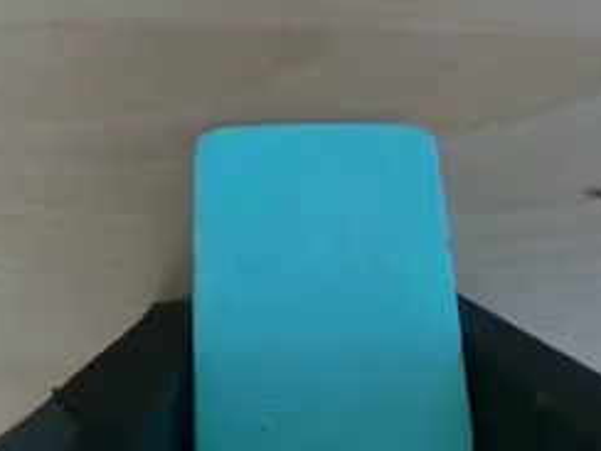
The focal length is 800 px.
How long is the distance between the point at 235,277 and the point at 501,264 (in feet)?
0.130

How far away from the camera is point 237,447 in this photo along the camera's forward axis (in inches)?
3.48

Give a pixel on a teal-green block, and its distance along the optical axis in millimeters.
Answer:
(323,296), 94 millimeters

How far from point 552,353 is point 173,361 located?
39mm

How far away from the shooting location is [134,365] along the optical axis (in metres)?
0.080

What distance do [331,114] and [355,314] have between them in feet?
0.087

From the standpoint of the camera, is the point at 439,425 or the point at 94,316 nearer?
the point at 439,425

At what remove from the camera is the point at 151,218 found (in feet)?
0.352

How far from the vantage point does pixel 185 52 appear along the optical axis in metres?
0.100

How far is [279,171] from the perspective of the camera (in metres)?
0.099

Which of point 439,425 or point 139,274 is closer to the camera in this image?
point 439,425

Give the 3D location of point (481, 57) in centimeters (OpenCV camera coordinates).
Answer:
(2.2, -2.1, 10.2)

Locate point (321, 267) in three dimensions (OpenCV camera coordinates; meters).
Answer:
(0.002, 0.005, 0.096)

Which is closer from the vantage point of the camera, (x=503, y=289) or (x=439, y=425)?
(x=439, y=425)

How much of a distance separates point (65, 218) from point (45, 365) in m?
0.023

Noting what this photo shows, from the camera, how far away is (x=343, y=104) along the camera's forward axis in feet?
0.339

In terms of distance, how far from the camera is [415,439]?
0.293 ft

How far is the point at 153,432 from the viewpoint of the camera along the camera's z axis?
70 millimetres
